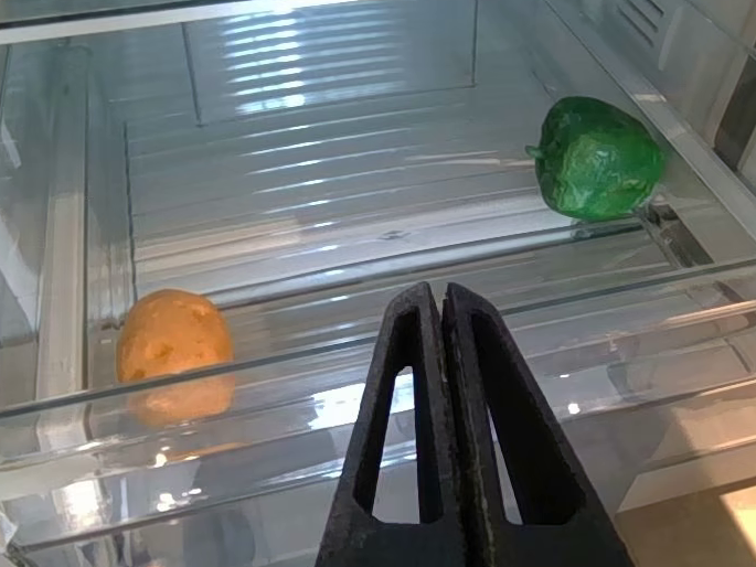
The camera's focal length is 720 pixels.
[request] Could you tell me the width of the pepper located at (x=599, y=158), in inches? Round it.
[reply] I'd put it at 3in.
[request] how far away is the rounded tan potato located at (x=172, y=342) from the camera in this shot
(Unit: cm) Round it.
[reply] 36cm or so.
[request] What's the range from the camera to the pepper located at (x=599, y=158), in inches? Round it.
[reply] Somewhere near 18in.
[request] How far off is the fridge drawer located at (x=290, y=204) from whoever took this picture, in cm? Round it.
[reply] Depth: 53cm.
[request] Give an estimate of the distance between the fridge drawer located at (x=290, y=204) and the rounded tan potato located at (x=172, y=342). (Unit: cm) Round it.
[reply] Roughly 20cm in a straight line.
